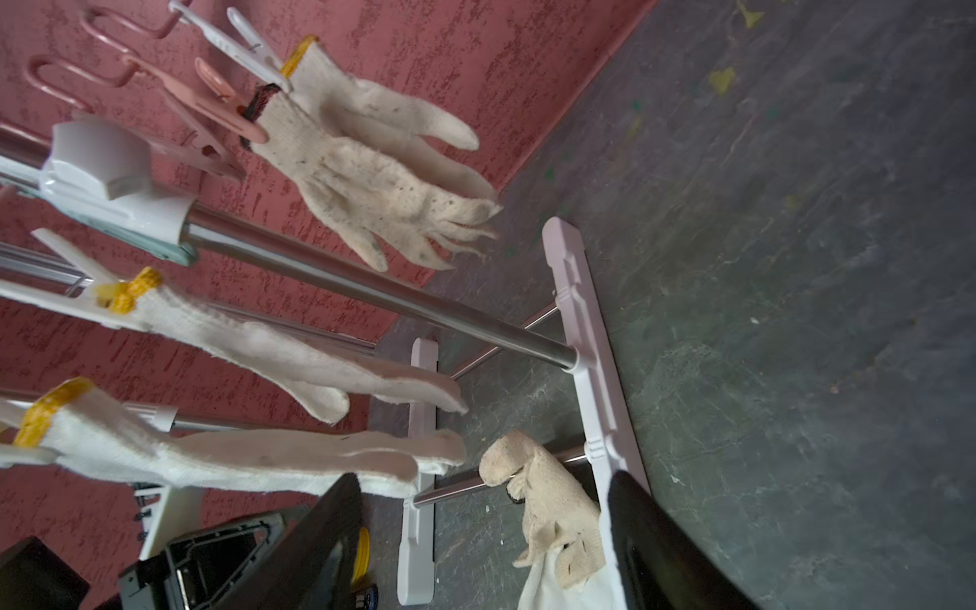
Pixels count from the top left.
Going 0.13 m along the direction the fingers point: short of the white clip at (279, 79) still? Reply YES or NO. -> YES
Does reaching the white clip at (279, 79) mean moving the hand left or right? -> left
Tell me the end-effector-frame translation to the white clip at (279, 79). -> left: 0.150 m; up: 0.110 m; forward: 0.224 m
